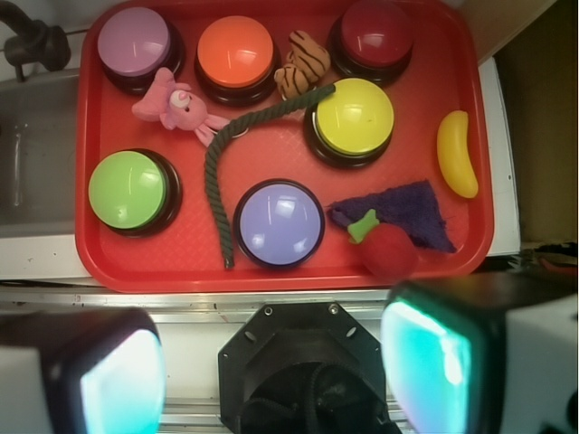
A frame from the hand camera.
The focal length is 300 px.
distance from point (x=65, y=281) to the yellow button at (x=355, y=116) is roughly thirty-four centimetres
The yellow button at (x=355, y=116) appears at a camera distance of twenty-seven centimetres.
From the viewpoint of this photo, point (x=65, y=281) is thirty-one centimetres away.
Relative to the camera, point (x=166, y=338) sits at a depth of thirty centimetres.
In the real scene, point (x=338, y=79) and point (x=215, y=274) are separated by twenty-four centimetres, point to point.
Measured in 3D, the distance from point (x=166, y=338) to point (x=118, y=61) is twenty-eight centimetres.
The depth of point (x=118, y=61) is twenty-eight centimetres.
